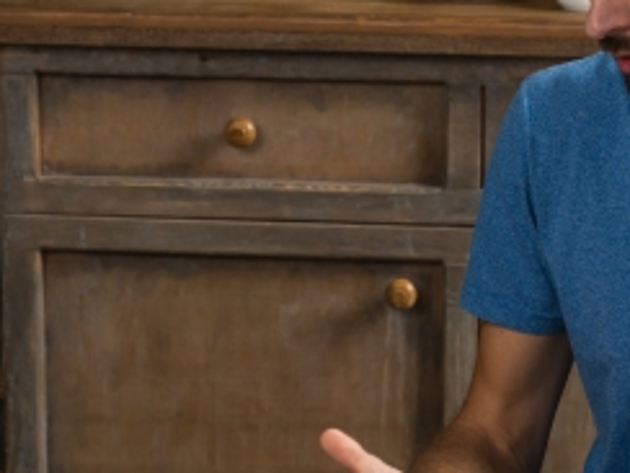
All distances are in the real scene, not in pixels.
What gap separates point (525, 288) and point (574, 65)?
20 cm

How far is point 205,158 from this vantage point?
9.61 ft

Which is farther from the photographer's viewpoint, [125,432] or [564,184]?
[125,432]

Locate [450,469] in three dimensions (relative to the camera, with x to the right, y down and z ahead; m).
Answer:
(0.11, 0.19, 1.83)

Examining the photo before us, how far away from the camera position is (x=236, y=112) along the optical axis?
2.91m

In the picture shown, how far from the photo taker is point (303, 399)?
3003mm

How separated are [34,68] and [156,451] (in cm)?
55

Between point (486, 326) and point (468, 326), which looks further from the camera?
point (468, 326)

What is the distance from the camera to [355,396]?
2989 mm

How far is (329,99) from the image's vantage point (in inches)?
113

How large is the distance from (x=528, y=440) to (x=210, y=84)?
1095 millimetres

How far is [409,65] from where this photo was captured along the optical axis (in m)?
2.85

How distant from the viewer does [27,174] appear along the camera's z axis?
2.94 m

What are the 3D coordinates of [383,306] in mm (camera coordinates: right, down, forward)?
(90, 92, 2940)

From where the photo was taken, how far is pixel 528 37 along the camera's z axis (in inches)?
110

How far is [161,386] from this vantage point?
3.02 meters

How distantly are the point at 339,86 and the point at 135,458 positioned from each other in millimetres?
596

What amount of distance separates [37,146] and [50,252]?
149 millimetres

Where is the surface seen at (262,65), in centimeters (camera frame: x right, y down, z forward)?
(-7, -22, 287)

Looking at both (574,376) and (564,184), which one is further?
(574,376)

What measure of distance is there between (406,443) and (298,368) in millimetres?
176
